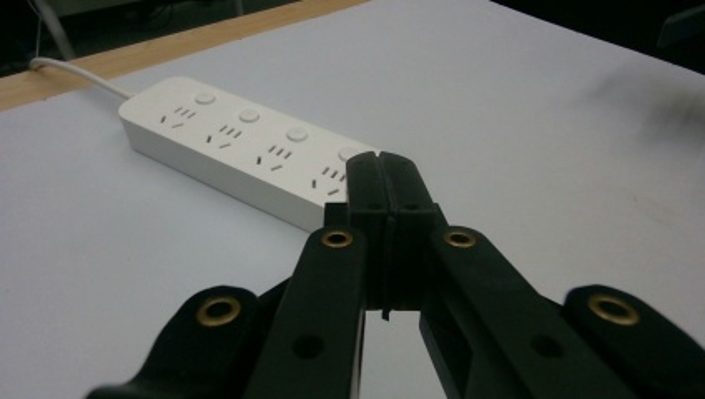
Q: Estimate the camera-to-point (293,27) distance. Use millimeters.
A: 456 millimeters.
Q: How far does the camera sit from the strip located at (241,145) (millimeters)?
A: 251 millimeters.
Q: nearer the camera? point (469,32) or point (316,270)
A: Point (316,270).
